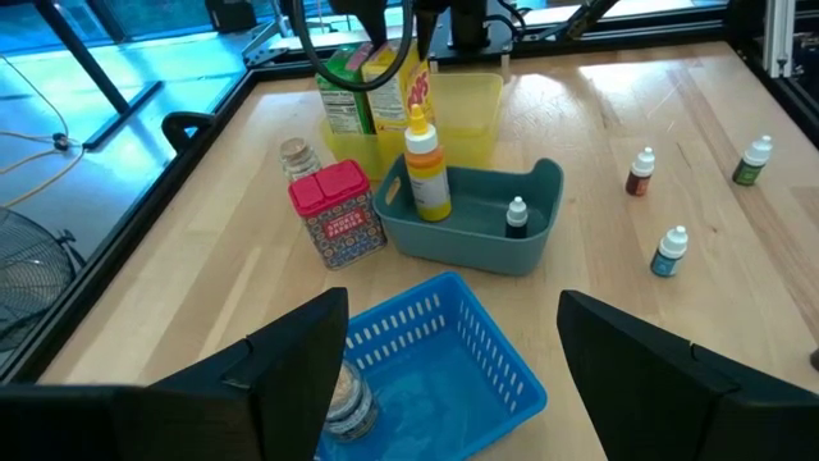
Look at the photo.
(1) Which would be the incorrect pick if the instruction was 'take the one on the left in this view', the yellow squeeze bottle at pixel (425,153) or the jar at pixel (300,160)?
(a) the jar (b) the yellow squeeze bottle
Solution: b
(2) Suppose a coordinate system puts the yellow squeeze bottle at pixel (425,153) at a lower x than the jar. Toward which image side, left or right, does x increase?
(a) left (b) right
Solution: a
